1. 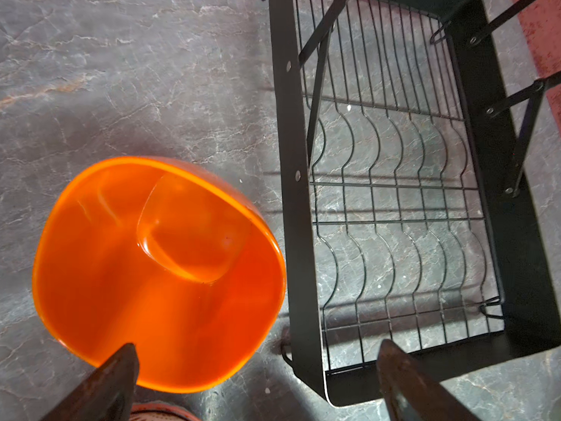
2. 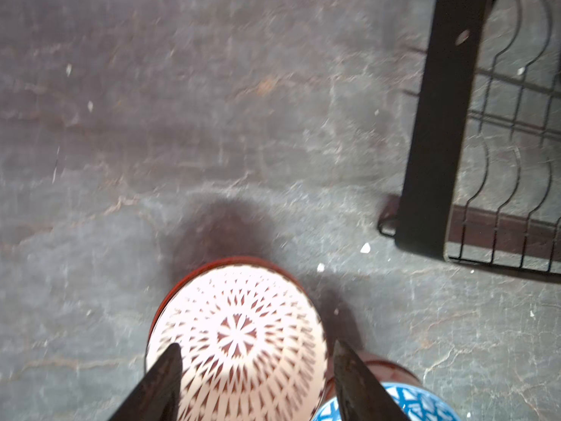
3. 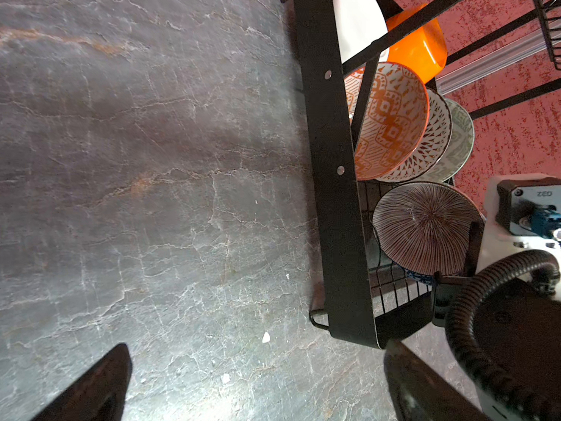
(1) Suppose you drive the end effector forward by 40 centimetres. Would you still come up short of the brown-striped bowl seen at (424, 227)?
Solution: No
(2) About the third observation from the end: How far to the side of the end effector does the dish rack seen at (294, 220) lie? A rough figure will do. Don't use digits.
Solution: Three centimetres to the right
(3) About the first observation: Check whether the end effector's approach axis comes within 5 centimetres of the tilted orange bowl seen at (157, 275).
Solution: No
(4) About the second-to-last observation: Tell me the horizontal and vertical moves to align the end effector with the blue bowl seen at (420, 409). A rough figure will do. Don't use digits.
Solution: Eleven centimetres to the right, ten centimetres down
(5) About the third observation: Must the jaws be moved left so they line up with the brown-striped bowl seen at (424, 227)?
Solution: No
